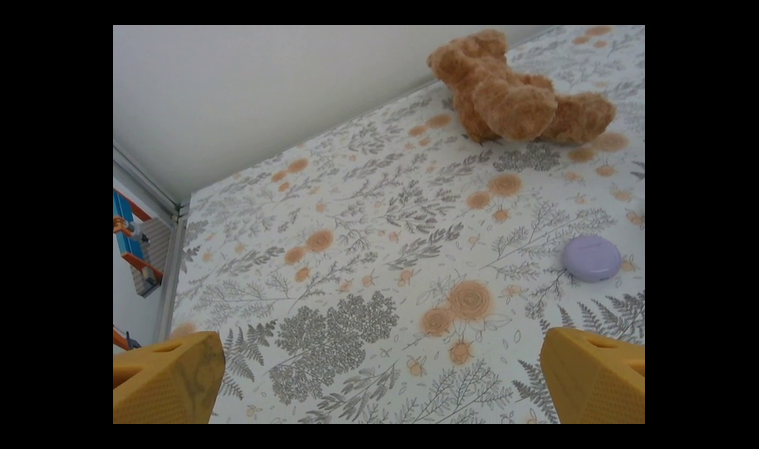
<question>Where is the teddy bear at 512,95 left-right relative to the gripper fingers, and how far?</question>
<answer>154 millimetres right.</answer>
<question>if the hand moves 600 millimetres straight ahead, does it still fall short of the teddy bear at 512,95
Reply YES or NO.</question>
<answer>NO.</answer>
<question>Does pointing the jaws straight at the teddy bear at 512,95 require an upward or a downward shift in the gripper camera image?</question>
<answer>Up.</answer>
